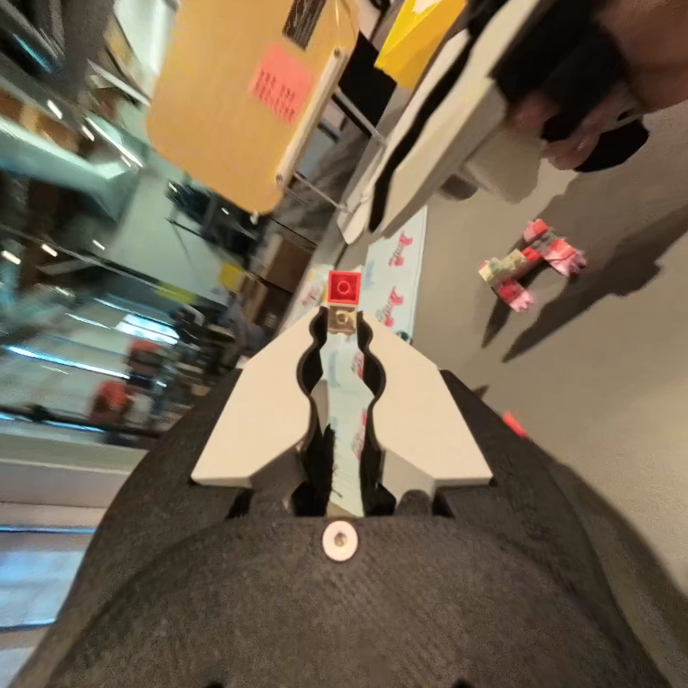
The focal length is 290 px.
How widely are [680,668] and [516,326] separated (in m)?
0.191

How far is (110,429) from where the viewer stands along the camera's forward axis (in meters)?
0.808

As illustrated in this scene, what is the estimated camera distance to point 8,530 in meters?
2.381

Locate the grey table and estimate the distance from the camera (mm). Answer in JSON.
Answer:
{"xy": [558, 391], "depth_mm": 196}

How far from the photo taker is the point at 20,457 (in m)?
2.499

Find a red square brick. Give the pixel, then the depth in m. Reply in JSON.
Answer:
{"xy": [344, 286], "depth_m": 0.147}

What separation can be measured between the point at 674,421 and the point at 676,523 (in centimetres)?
4.8

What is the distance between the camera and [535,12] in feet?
0.315

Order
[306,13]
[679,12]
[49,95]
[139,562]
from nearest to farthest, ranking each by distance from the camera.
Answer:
[139,562], [679,12], [306,13], [49,95]

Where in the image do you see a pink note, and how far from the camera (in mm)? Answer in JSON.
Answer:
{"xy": [285, 82], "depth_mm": 454}

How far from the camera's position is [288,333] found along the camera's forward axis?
0.114 m

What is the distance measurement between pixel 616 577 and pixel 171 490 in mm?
214

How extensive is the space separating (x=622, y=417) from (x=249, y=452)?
0.207m

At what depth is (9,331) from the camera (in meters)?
4.391

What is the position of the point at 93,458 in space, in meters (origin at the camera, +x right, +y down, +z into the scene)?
(-2.417, 1.114, 2.801)

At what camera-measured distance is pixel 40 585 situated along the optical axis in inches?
86.45

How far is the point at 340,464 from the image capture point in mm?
358

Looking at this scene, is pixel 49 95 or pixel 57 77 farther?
pixel 57 77

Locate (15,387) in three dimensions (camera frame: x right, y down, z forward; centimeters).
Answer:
(-421.3, 55.9, 372.8)

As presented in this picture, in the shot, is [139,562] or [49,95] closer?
[139,562]
